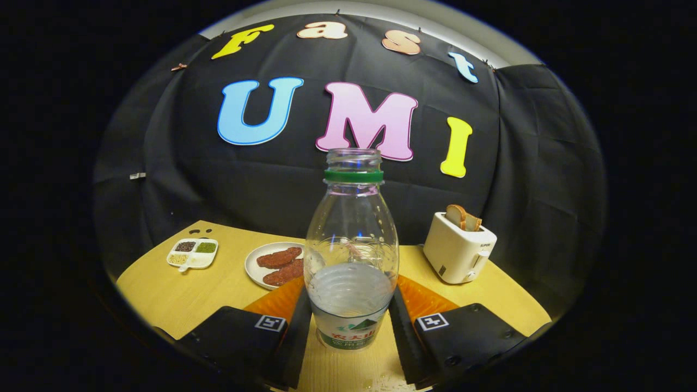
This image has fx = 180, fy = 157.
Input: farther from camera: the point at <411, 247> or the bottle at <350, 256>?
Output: The point at <411, 247>.
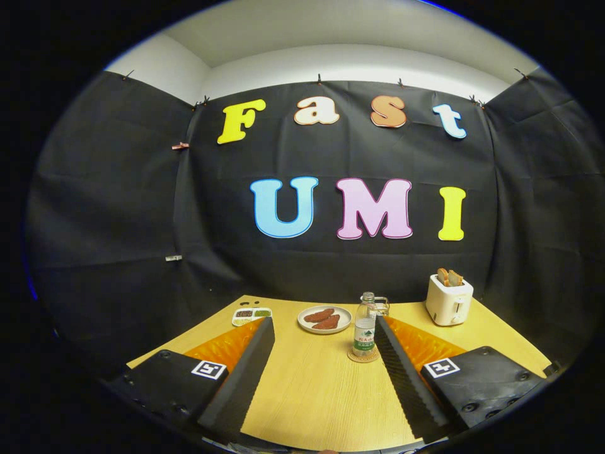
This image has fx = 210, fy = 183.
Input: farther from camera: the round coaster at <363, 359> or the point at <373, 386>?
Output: The round coaster at <363, 359>.
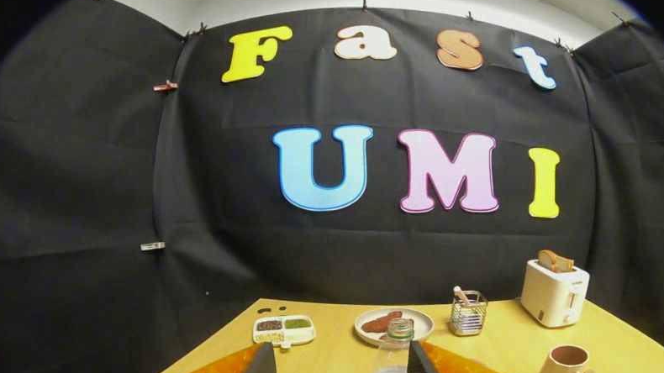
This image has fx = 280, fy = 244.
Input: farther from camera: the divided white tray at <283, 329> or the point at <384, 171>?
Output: The point at <384, 171>.
